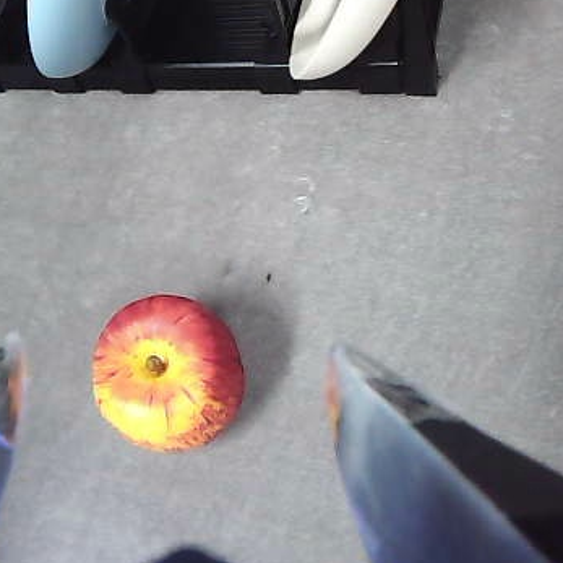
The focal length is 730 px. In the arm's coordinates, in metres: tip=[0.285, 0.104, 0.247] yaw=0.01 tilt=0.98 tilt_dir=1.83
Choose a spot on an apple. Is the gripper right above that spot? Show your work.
Apple: at (167, 370)
Spot straight below the gripper: (355, 552)
Gap right in the image ~ -0.066 m
Gap up in the image ~ 0.068 m
Image right, in the arm's axes = (cos(yaw), sin(yaw)) = (cos(0.01), sin(0.01)) = (1.000, 0.010)
Image up, in the arm's axes = (-sin(yaw), cos(yaw)) = (-0.010, 1.000)
Move = gap right * image right + gap up * image up = -0.066 * (1.000, 0.010) + 0.068 * (-0.010, 1.000) = (-0.067, 0.067) m
Target = tip + move = (0.285, 0.104) + (-0.067, 0.067) = (0.218, 0.171) m
Length of the move = sqrt((-0.067)**2 + 0.067**2) = 0.095 m
Lined up (within 0.02 m)? 0.095 >= 0.02, so no
